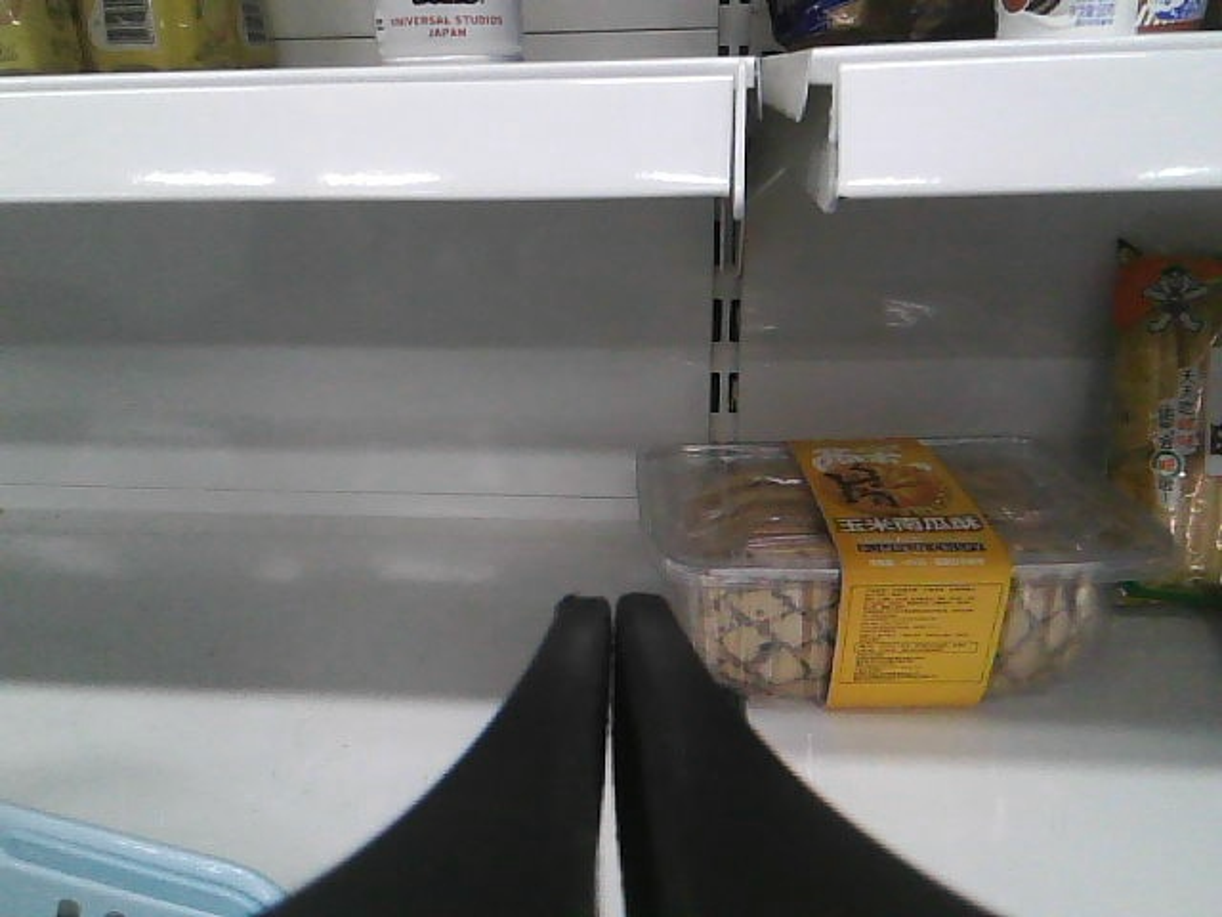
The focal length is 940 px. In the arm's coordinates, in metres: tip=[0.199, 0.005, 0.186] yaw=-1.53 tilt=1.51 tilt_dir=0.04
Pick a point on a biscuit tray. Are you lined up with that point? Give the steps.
Biscuit tray: at (764, 575)
Spot straight below the gripper: below the picture
Error right in the picture ≈ 0.069 m
Error up in the picture ≈ 0.254 m
Picture right, in the arm's axes = (cos(yaw), sin(yaw)) = (cos(-1.53), sin(-1.53)) = (0.041, -0.999)
Picture up, in the arm's axes = (-sin(yaw), cos(yaw)) = (0.999, 0.041)
Move = error right · picture right + error up · picture up = 0.069 · (0.041, -0.999) + 0.254 · (0.999, 0.041) = (0.257, -0.059) m
Goal = tip + move = (0.199, 0.005) + (0.257, -0.059) = (0.456, -0.054) m
Distance to move = √(0.257² + (-0.059)²) = 0.264 m
Lined up (within 0.02 m)? 0.264 ≥ 0.02, so no
